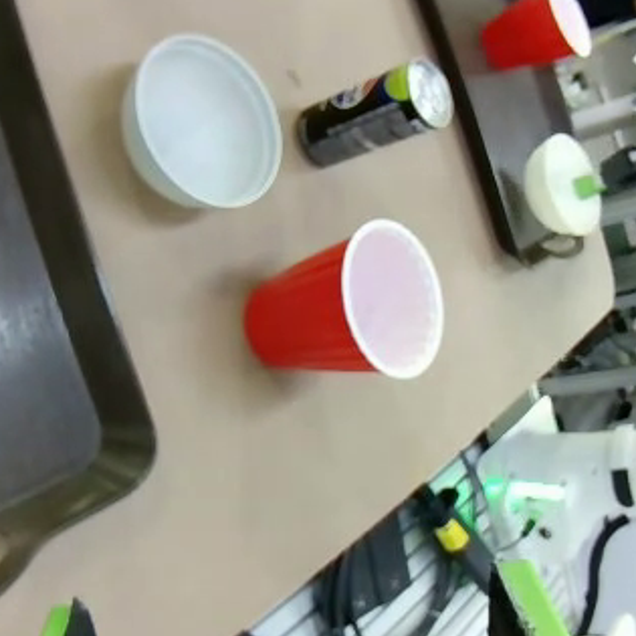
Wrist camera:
Of the red cup @ x=540, y=31 and the bowl @ x=200, y=118, the one sitting further away is the red cup.
From the image, the width of the can @ x=402, y=103 is estimated at 0.05m.
